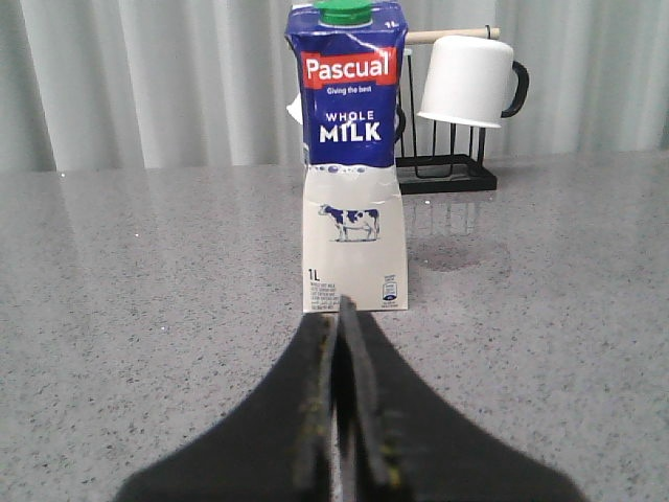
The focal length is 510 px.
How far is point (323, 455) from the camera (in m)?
0.066
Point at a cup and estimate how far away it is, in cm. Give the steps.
Pixel: (467, 73)
Edge pixels: (469, 124), (483, 39)
Size in pixels = √((483 − 469)² + (124 − 39)²) = 86 px
Physical size ≈ 8.7 cm
Depth = focal length × physical size ÷ size in pixels = 510 × 8.7 ÷ 86 = 51.6 cm
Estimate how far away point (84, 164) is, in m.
0.784
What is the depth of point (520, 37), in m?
0.756
